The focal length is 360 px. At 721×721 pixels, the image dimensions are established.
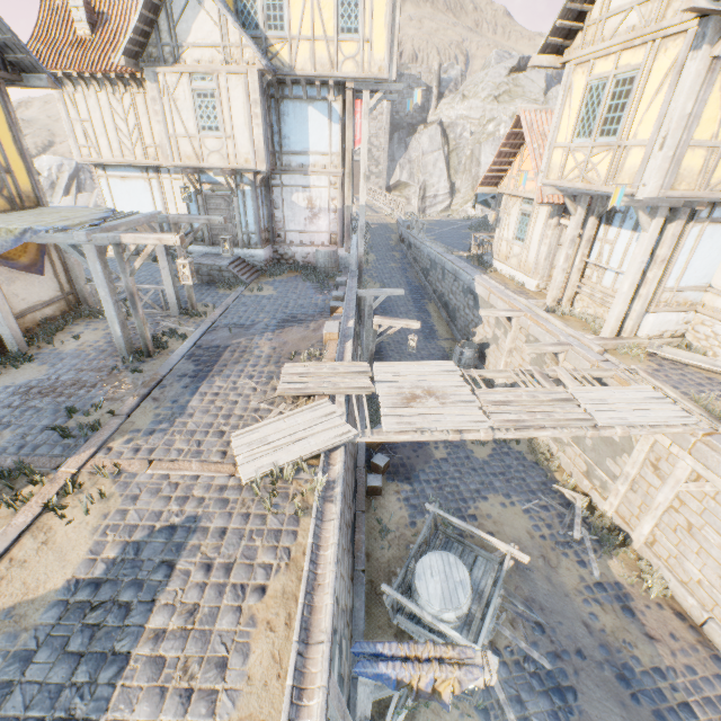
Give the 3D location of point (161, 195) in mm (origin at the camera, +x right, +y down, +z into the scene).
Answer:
(-8911, -7397, 16156)

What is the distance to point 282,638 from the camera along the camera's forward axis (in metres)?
3.93

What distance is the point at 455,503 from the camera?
9508mm

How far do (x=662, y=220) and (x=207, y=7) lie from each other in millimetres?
15002

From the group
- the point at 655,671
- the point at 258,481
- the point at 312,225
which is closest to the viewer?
the point at 258,481

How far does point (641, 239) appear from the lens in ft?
30.1

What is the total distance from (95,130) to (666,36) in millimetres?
18690

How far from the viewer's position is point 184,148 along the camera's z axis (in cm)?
1358

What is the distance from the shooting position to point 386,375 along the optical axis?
26.8 ft

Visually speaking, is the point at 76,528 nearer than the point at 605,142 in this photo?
Yes

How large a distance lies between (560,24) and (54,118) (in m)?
89.1

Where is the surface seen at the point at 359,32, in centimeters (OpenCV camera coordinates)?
(-2, -1102, 1210)

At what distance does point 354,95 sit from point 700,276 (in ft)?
44.7

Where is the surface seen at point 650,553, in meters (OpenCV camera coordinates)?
(6.50, 4.33, 8.08)

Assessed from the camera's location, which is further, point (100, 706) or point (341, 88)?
point (341, 88)

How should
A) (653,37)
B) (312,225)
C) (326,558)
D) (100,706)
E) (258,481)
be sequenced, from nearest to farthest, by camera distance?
(100,706) → (326,558) → (258,481) → (653,37) → (312,225)

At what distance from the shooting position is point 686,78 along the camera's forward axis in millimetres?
6965

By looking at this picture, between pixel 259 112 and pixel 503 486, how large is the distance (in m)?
14.7

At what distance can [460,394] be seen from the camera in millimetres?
7668

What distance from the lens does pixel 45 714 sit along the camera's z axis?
3.34m

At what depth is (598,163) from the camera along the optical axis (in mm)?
9047

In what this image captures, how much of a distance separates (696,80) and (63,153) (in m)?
72.6

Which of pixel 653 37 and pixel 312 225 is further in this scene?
pixel 312 225
